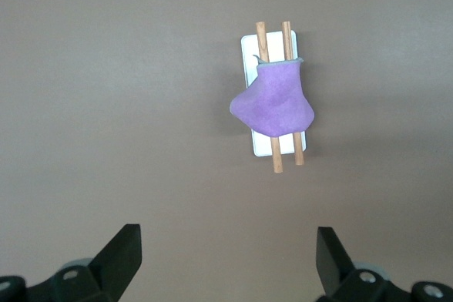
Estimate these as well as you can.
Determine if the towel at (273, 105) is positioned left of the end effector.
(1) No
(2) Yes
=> 1
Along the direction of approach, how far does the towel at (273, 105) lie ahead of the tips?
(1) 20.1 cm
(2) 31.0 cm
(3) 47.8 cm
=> 2
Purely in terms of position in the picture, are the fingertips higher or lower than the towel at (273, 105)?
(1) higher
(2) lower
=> 2
